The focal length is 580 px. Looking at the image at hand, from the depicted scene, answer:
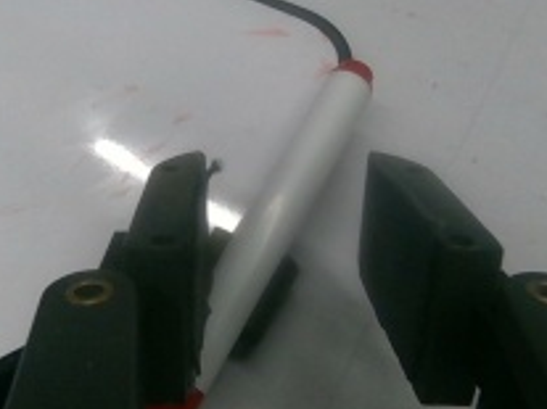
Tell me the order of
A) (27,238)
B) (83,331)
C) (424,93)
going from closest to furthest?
1. (83,331)
2. (27,238)
3. (424,93)

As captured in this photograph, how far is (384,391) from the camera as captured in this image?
109 millimetres

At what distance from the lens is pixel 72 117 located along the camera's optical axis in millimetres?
133

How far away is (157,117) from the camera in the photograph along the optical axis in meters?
0.14

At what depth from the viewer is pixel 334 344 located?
0.11 meters

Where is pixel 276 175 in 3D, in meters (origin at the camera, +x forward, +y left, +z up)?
(0.115, 0.000, 0.006)

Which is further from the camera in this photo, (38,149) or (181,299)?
(38,149)

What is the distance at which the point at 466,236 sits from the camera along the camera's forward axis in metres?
0.07

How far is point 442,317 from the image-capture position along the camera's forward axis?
0.248 feet

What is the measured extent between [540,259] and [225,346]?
0.229ft

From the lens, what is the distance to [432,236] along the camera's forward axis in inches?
3.00

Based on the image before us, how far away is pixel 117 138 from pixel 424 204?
0.08 meters

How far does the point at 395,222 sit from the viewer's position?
3.40 inches

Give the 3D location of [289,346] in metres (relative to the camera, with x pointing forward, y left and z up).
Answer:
(0.112, -0.003, -0.027)

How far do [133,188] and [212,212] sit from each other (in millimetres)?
18

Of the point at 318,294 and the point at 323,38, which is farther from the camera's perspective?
the point at 323,38

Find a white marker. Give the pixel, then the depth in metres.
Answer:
(289, 191), 0.113 metres

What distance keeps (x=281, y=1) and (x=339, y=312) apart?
0.287 ft
